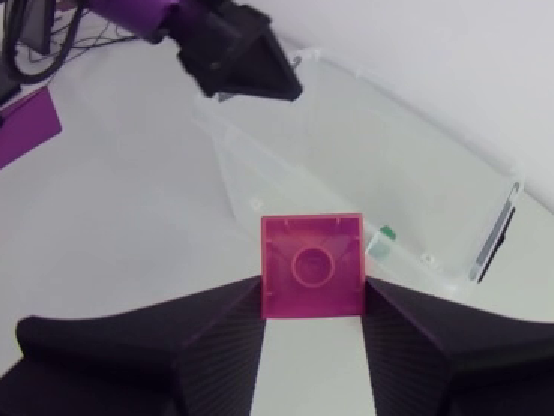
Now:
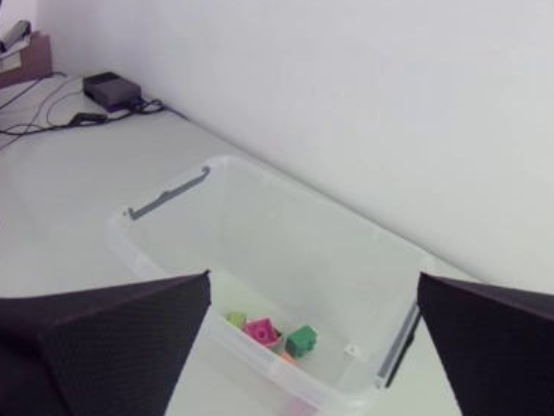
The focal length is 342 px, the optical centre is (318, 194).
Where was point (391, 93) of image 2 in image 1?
[479, 12]
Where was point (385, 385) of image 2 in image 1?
[478, 277]
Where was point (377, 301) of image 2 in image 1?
[462, 207]
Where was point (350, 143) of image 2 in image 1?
[435, 58]
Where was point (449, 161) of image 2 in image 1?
[534, 86]
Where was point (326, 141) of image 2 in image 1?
[410, 55]
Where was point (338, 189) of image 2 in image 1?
[419, 105]
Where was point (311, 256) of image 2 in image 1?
[399, 154]
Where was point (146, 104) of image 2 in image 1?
hidden
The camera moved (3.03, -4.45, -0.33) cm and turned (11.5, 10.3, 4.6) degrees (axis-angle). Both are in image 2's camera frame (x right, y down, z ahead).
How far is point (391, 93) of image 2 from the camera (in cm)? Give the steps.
Match in image 1: (479, 12)
Lens distortion: too large to triangulate
Depth by eye: about 54.7 cm
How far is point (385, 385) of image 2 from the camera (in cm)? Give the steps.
Match in image 1: (478, 277)
Lens distortion: too large to triangulate
Depth by eye: about 21.6 cm
